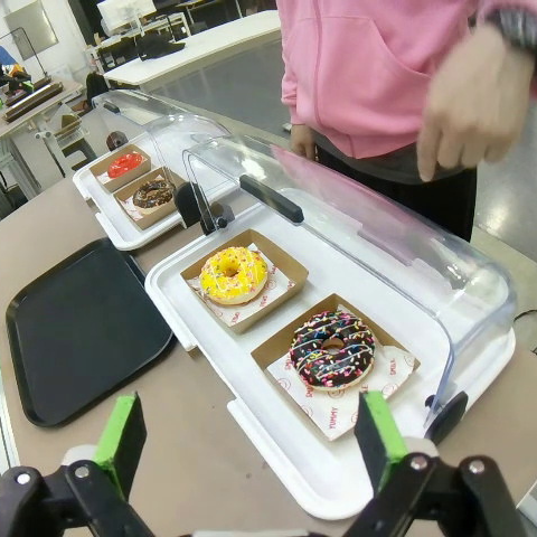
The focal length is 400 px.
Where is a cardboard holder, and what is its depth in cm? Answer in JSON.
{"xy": [297, 273], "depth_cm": 53.6}
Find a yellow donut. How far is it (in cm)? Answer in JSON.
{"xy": [235, 273], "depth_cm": 57.3}
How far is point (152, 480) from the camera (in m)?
0.41
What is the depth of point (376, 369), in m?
0.42
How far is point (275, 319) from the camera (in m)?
0.51
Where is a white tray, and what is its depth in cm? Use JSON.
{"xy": [324, 474], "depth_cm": 35.9}
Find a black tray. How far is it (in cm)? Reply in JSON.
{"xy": [85, 327], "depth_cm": 61.1}
